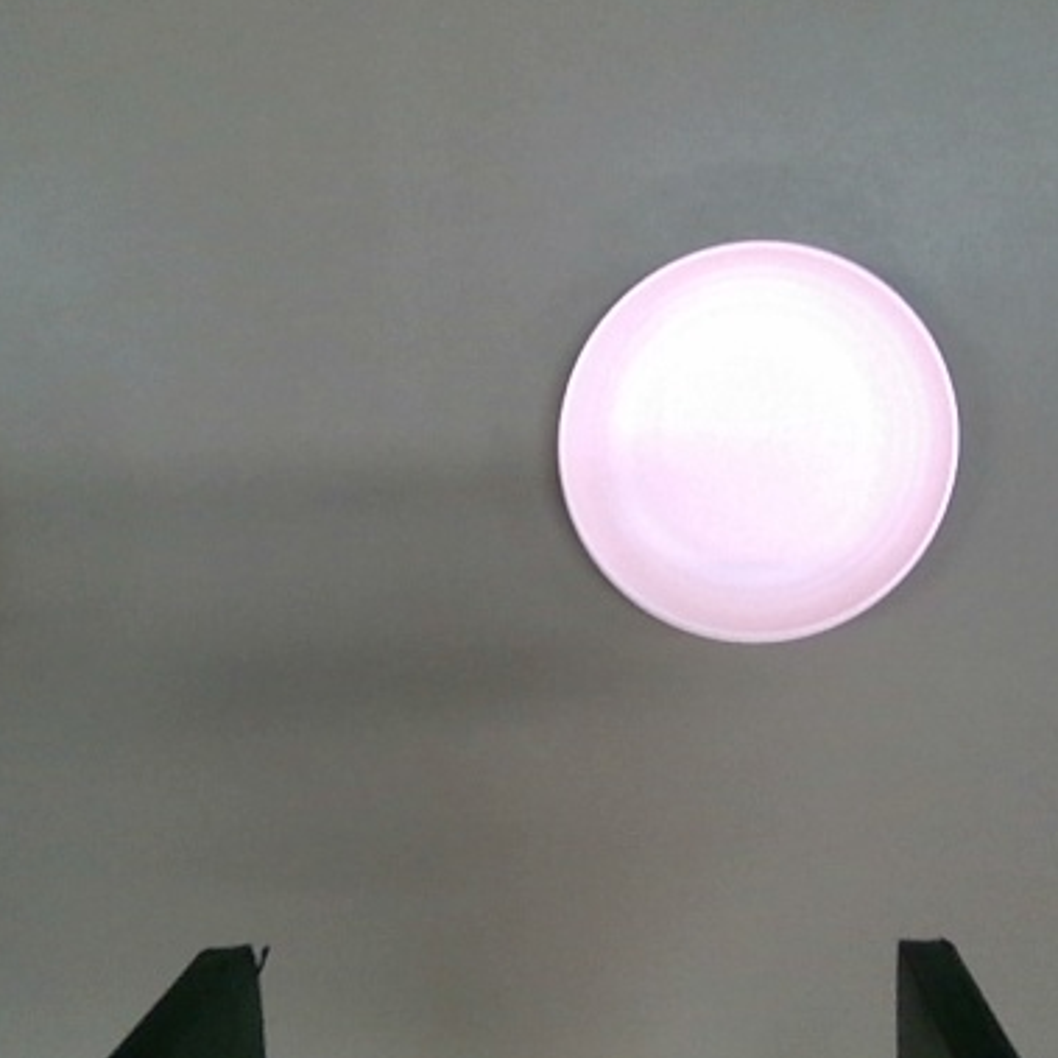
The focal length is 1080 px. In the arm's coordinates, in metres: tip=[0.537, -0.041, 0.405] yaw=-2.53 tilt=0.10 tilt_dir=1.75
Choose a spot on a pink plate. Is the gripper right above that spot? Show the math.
Pink plate: at (760, 431)
Where the gripper would land: (653, 527)
Error right in the picture ≈ 0.055 m
Error up in the picture ≈ 0.048 m
Picture right, in the arm's axes = (cos(yaw), sin(yaw)) = (cos(-2.53), sin(-2.53)) = (-0.819, -0.574)
Picture up, in the arm's axes = (-sin(yaw), cos(yaw)) = (0.574, -0.819)
Move = error right × picture right + error up × picture up = 0.055 × (-0.819, -0.574) + 0.048 × (0.574, -0.819) = (-0.017, -0.071) m
Target = tip + move = (0.537, -0.041) + (-0.017, -0.071) = (0.520, -0.112) m
Distance to move = √((-0.017)² + (-0.071)²) = 0.073 m
Lined up (within 0.02 m)? 0.073 ≥ 0.02, so no
